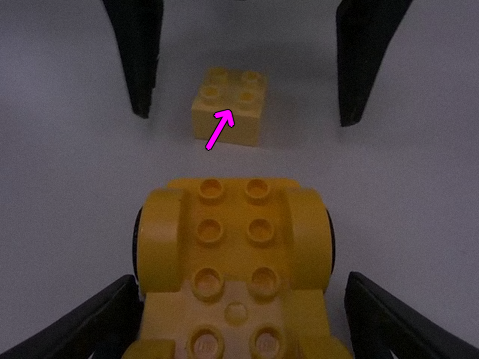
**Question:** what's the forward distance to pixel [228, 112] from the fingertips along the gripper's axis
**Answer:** 6.3 cm

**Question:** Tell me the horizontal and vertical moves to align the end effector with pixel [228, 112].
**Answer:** left 0.6 cm, up 4.3 cm

